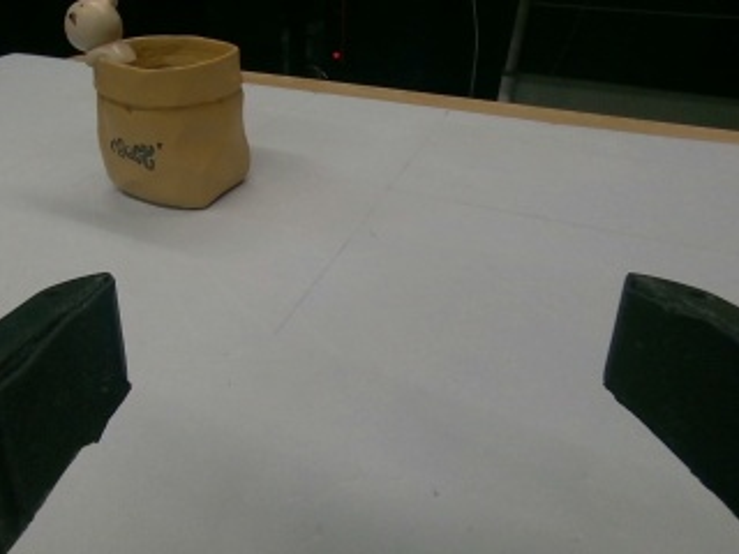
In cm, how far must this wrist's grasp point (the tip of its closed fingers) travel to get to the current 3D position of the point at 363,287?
11.1

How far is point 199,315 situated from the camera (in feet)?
0.667

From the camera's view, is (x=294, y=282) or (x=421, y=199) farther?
(x=421, y=199)

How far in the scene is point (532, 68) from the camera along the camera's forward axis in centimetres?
153.5

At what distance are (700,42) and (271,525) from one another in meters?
1.649

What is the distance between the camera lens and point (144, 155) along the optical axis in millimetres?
252

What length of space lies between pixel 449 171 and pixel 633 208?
104 mm

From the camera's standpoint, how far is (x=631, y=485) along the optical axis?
154 millimetres

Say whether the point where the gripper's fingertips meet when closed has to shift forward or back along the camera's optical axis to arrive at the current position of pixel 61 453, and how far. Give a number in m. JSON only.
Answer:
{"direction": "back", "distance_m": 0.048}

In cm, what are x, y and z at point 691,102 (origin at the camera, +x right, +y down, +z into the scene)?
(86.1, -47.0, 142.9)

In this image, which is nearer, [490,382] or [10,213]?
[490,382]

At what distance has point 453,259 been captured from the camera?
24.3 centimetres

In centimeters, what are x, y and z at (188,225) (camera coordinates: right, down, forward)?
(-9.7, -2.8, 26.0)

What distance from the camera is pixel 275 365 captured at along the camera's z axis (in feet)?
0.604

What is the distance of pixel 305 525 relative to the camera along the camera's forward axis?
0.451 ft

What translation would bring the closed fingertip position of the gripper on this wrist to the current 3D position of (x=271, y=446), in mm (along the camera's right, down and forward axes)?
(-29, 47, 44)

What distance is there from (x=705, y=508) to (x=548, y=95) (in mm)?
1598

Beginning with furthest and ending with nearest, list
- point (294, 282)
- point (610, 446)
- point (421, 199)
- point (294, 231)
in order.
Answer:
1. point (421, 199)
2. point (294, 231)
3. point (294, 282)
4. point (610, 446)

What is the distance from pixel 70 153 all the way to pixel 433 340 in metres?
0.288

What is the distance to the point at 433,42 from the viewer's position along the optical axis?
157.9 centimetres

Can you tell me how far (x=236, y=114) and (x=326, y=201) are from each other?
0.225 ft

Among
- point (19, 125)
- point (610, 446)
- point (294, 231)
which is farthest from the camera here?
point (19, 125)

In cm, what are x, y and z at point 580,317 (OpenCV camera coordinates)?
(8.6, 1.7, 21.4)

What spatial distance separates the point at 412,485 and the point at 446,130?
28.7cm

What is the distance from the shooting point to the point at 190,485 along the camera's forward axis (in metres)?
0.144

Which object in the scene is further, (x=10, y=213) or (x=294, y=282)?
(x=10, y=213)

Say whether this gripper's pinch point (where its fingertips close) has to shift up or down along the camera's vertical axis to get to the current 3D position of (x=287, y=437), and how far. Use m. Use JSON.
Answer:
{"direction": "down", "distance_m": 0.045}
